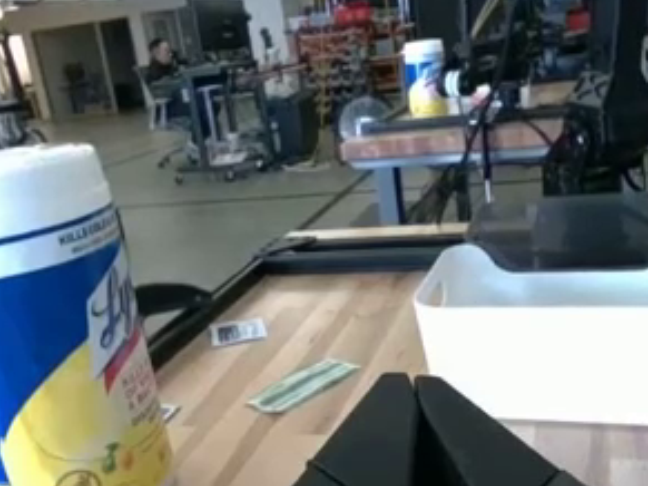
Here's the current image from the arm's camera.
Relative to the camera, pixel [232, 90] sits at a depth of 5.0 m.
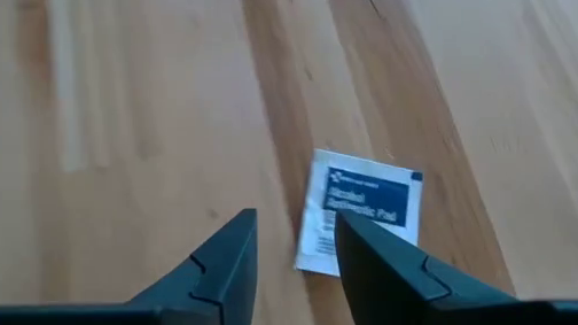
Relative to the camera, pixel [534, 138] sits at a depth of 0.2 m.
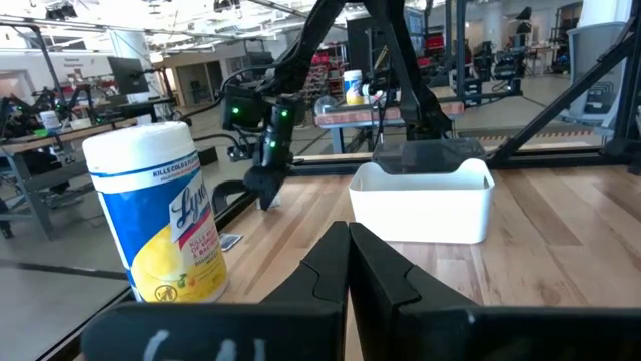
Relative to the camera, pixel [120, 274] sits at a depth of 2.1 m.
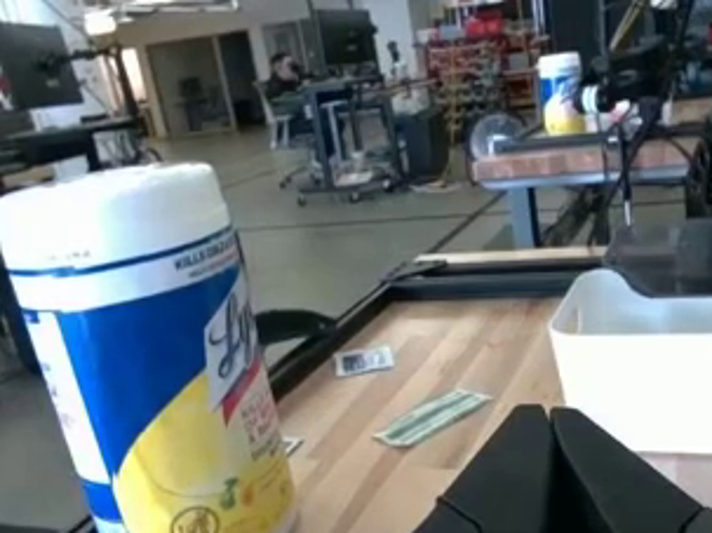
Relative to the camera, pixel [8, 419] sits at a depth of 3.1 m.
